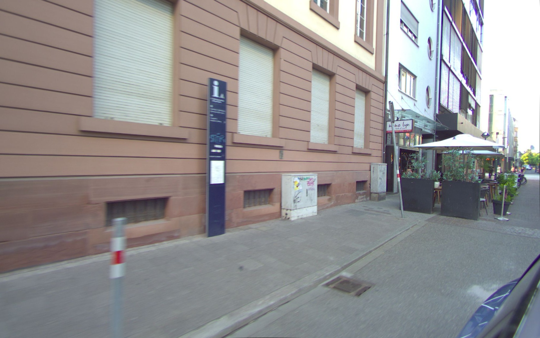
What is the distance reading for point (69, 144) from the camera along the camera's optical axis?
12.4 feet

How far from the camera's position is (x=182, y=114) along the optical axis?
497 cm

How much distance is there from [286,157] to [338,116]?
2.84m

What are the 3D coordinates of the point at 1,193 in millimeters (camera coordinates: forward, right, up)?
(3242, -3075, -315)

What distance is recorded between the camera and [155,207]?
15.9 ft

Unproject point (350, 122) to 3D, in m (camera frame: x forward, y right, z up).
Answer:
(9.54, 2.86, 1.41)

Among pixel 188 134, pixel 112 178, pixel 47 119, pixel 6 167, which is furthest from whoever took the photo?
pixel 188 134

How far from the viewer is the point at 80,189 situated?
12.5 feet

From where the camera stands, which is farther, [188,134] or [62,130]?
[188,134]

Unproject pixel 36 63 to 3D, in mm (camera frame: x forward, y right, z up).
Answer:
(3511, -2886, 1232)

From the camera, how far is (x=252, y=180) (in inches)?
245

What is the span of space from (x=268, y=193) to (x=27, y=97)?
15.7 ft

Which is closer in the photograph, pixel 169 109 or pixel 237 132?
pixel 169 109

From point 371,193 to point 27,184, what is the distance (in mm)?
10243

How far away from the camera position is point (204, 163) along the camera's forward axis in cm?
534

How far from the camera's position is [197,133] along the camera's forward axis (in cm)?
520

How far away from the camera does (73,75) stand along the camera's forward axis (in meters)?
3.78

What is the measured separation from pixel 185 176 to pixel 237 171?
128 centimetres

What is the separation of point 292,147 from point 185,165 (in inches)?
123

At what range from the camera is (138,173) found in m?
4.47

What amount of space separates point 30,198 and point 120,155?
1192 millimetres

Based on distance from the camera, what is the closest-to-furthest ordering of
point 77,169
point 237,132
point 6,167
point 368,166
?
point 6,167 → point 77,169 → point 237,132 → point 368,166
